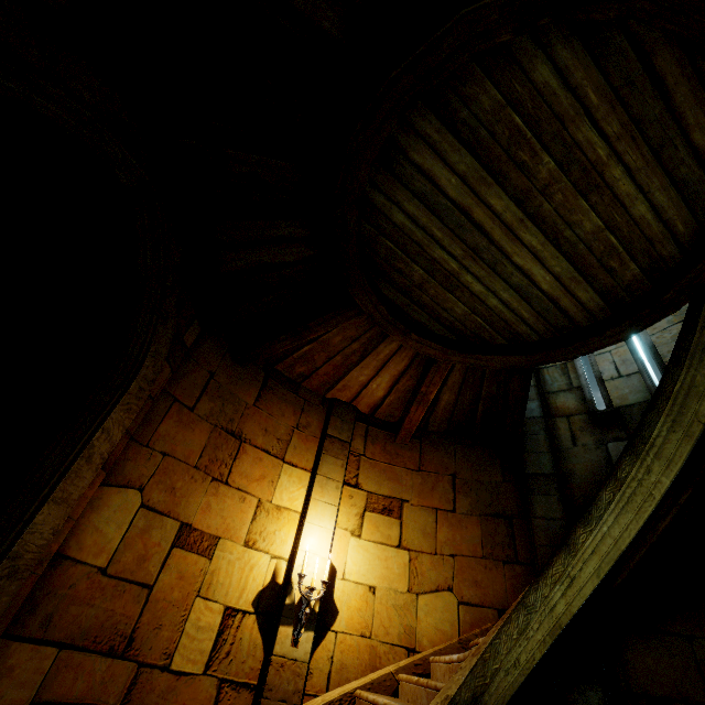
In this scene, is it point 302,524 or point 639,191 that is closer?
point 639,191

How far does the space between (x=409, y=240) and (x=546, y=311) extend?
6.05ft

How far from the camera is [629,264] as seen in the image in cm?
354

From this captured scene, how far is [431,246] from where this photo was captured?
12.3ft

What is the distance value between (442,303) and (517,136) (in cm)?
184

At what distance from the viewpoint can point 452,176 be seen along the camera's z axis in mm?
3215

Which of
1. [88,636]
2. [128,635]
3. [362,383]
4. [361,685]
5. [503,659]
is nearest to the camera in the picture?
[503,659]

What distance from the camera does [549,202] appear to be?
3234mm

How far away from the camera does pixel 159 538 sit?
4.05 metres

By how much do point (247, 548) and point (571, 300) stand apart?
16.6ft

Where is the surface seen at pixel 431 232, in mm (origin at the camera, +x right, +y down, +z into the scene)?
(814, -1236, 3645)

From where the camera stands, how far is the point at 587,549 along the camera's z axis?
305 centimetres

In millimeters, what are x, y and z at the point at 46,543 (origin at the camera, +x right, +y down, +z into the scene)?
(-2678, 1674, 3088)

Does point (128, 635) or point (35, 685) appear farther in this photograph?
point (128, 635)

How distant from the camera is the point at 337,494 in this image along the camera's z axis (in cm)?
561

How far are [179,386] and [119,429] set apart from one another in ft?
3.43

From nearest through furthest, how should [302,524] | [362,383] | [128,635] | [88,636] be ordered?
[88,636] < [128,635] < [302,524] < [362,383]

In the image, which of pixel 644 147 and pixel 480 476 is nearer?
pixel 644 147

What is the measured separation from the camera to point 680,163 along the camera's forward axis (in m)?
2.85

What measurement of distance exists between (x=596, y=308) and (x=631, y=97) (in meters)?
2.07

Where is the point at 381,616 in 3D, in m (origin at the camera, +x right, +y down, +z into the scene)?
(0.41, 3.67, 4.91)

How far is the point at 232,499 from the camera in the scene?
4.86m

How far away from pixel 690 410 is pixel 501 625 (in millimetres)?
2542
